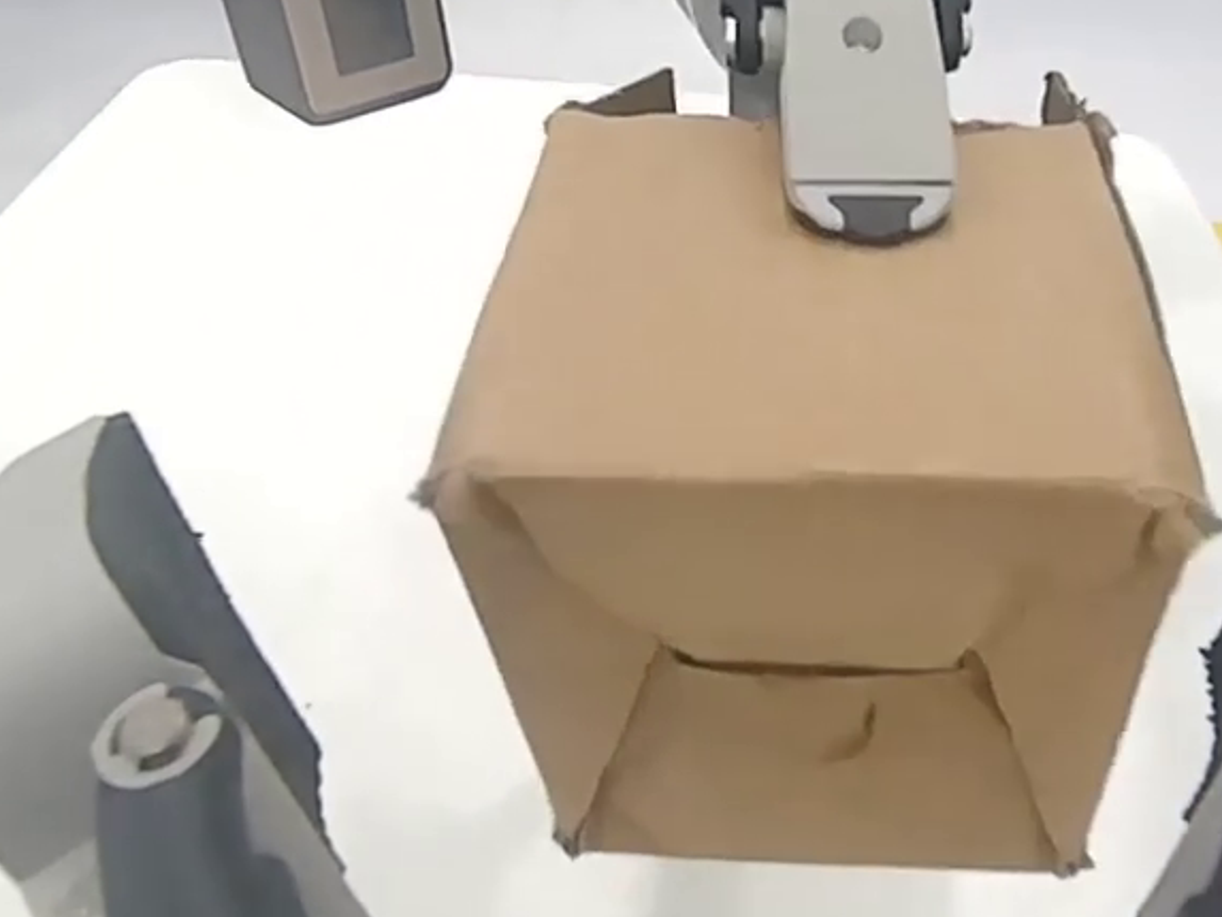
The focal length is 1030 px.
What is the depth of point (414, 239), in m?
0.468
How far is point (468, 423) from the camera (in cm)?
10.3
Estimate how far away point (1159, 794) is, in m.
0.297
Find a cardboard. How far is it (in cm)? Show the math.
Pixel: (817, 538)
Edges: (435, 460), (1202, 490)
Size in the image = √((1202 − 435)² + (490 − 460)²) = 768 px
Actual size ≈ 7.3 cm
Depth = focal length × actual size / size in the image = 1030 × 7.3 / 768 = 9.8 cm
